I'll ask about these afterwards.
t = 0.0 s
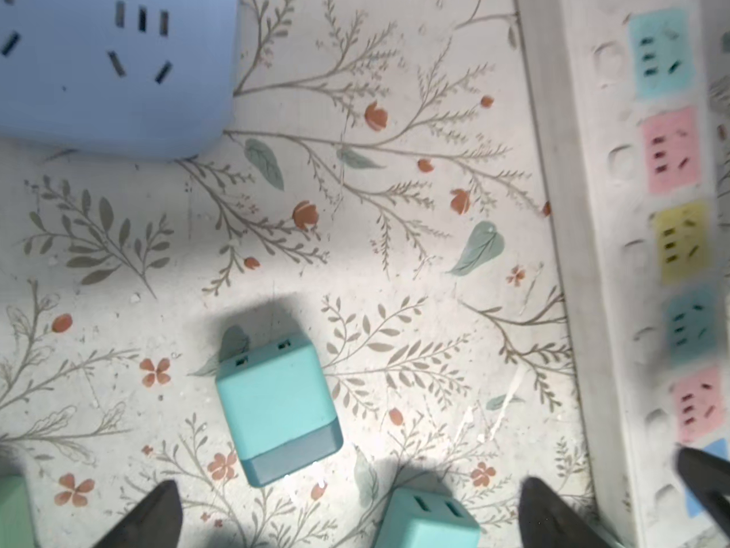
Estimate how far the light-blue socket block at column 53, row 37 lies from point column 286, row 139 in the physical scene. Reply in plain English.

I get 8.2 cm.

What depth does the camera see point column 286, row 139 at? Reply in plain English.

Depth: 16.8 cm.

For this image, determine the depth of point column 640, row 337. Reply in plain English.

Its depth is about 19.8 cm.

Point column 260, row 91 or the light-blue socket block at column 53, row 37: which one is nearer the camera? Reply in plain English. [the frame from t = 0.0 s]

That's the light-blue socket block at column 53, row 37.

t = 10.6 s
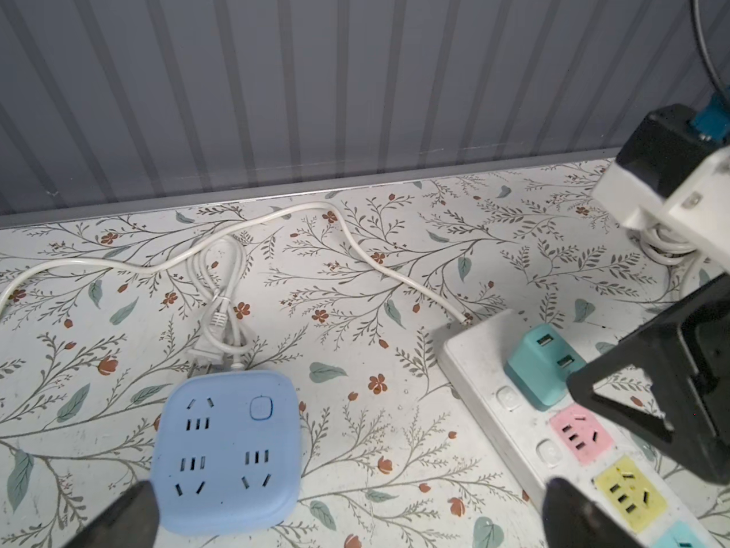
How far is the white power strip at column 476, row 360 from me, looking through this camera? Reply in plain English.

Somewhere near 31.3 cm.

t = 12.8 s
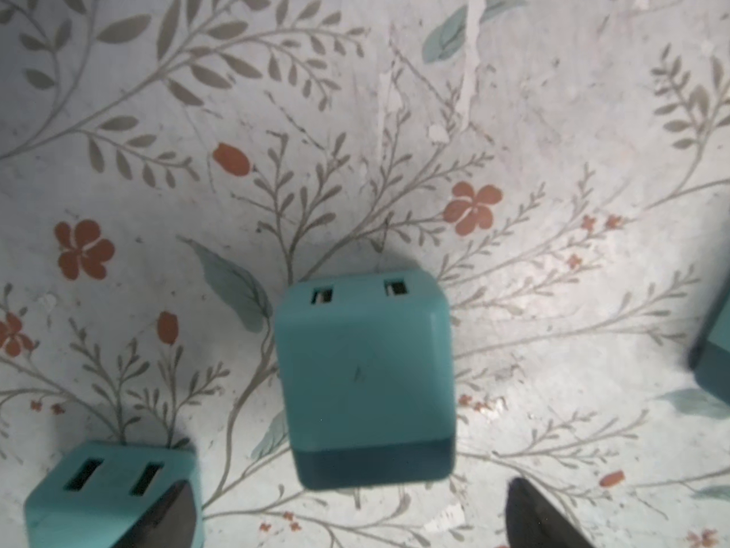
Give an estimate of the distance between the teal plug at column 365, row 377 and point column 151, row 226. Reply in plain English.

~6.7 cm

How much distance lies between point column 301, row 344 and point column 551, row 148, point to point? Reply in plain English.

roughly 7.6 cm

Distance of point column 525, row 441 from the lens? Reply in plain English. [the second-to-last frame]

Approximately 27.8 cm.

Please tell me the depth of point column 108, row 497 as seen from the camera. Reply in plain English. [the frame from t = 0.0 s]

Somewhere near 15.7 cm.

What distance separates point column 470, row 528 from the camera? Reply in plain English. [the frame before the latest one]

It's roughly 26.9 cm from the lens.

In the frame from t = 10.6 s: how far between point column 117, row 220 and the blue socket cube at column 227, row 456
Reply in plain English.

My estimate is 29.7 cm.

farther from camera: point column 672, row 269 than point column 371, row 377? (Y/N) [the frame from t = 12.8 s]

Y.

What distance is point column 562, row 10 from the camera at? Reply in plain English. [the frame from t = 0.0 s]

That's 17.1 cm.

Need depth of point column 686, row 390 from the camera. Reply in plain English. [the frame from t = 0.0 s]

The camera is 21.1 cm from point column 686, row 390.

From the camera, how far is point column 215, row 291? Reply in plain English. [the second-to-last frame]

It's 36.8 cm away.

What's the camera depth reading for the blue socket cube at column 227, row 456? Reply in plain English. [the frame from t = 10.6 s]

I'd estimate 25.7 cm.

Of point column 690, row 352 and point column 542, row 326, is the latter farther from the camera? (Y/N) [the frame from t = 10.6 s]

Y.

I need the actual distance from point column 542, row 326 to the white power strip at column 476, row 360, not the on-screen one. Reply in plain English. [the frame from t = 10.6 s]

Roughly 5.7 cm in a straight line.

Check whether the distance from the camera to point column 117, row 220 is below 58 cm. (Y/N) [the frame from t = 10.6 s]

Y.

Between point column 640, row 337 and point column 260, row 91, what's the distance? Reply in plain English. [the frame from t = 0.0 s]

Looks like 21.1 cm.

